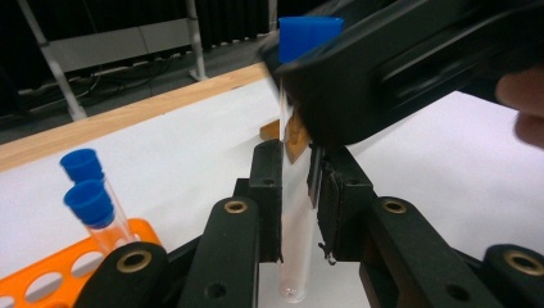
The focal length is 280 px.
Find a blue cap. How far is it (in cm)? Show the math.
Pixel: (87, 200)
Opposite edges: (77, 185), (110, 223)
Apparent span = √((110 - 77)² + (223 - 185)²) = 50 px
True span ≈ 2.3 cm
Distance from the camera = focal length · true span / apparent span = 280 · 2.3 / 50 = 12.9 cm
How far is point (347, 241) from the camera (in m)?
0.075
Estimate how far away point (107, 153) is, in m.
0.324
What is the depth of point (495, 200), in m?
0.278
